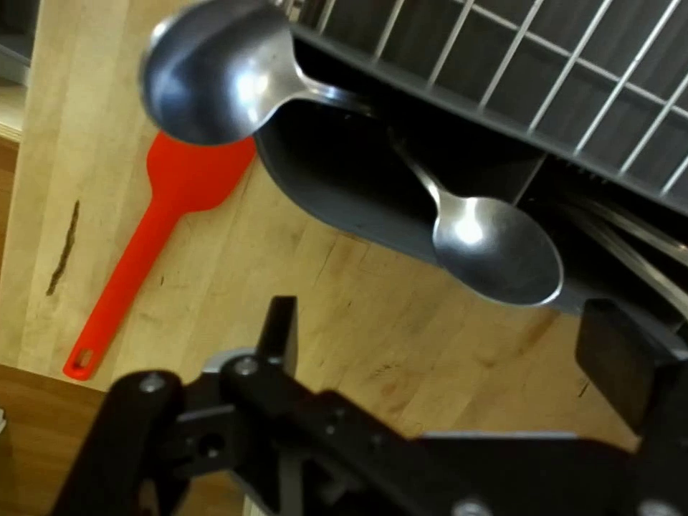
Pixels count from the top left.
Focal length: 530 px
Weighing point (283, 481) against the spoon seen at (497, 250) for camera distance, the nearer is point (283, 481).
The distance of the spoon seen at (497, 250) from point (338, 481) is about five inches.
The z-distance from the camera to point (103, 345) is fifteen inches.
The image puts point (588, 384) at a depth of seventeen inches.
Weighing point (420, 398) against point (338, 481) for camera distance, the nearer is point (338, 481).
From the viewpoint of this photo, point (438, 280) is fifteen inches away.
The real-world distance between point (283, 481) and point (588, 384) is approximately sixteen inches.
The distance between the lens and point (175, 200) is thirteen inches.
